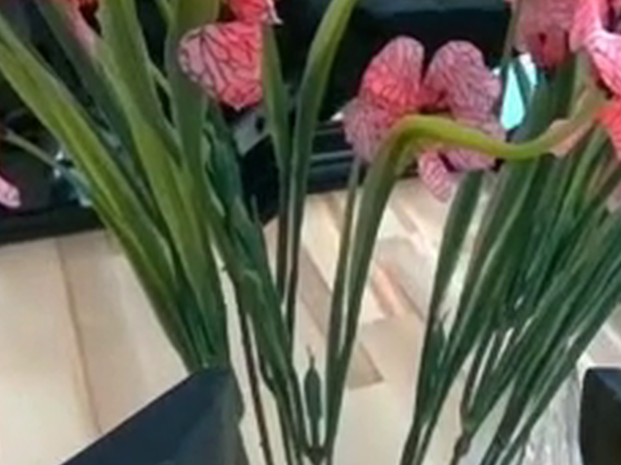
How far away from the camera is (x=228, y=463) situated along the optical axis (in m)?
0.099

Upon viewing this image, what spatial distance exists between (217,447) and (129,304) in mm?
499

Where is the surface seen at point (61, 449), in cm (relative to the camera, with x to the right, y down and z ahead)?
(-13.3, 11.7, 47.9)

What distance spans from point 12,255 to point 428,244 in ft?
0.952

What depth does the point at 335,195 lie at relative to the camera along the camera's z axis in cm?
67.2

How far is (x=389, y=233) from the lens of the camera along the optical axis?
650 mm

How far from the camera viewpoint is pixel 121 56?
164 mm

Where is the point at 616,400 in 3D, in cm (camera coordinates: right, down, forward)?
(3.3, 1.8, 9.5)

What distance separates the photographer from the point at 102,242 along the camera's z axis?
0.633 m

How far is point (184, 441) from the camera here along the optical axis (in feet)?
0.267

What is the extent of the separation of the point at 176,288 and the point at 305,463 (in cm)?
6.4

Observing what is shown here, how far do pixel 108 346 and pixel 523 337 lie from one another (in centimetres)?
36.6

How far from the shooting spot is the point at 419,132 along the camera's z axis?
0.568 ft

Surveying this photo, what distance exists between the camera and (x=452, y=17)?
317 millimetres

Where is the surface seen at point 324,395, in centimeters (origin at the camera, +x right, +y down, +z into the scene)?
(0.4, 4.0, 21.7)

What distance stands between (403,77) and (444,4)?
147mm

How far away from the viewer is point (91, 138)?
17.7cm

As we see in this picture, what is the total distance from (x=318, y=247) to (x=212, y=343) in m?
0.416
